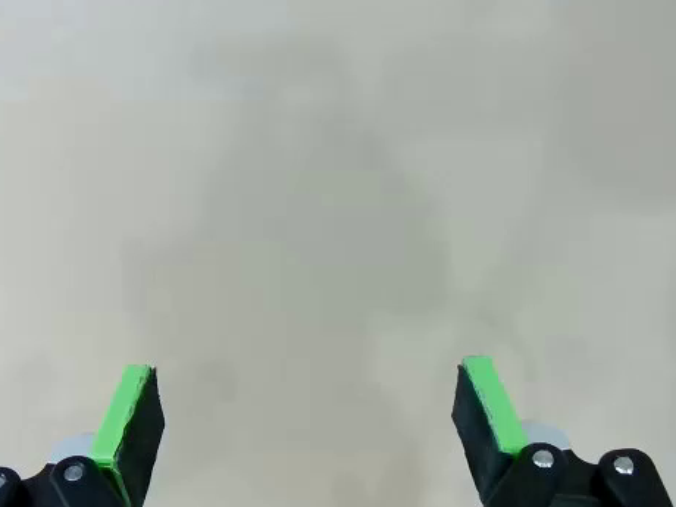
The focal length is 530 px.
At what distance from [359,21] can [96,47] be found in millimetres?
152

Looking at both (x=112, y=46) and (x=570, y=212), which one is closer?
(x=570, y=212)

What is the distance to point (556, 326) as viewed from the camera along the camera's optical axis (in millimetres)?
248

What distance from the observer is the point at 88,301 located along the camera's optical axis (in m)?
0.261

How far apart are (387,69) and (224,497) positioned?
9.23 inches

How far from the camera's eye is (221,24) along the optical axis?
0.268m

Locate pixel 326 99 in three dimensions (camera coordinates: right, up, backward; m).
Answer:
(-0.005, 0.078, -0.262)

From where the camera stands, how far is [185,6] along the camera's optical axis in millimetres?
270

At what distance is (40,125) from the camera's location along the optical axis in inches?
10.66

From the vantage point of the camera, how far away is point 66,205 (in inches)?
10.47

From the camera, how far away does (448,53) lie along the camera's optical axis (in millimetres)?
260

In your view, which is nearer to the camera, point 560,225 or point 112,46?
point 560,225

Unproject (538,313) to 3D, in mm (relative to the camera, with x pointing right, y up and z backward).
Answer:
(98, -30, -249)

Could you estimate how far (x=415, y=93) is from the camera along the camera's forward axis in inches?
10.21

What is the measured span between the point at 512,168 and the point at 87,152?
225 mm

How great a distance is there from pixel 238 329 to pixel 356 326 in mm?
57

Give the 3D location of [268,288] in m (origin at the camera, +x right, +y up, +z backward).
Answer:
(-0.034, -0.017, -0.257)

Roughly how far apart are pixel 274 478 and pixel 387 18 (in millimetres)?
244

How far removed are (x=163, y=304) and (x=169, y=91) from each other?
0.113m

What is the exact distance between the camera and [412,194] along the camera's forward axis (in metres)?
0.256
